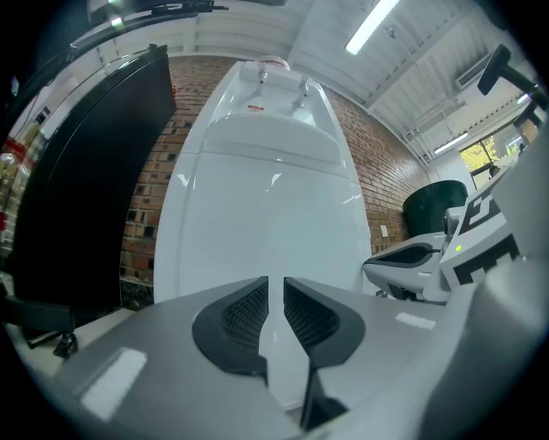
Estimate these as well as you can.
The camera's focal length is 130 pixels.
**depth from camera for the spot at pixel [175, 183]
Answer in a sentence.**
It's about 12.0 cm away.

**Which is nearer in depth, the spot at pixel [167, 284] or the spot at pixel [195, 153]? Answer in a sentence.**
That would be the spot at pixel [167, 284].

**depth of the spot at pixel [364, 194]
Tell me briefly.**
Close to 84.0 cm.

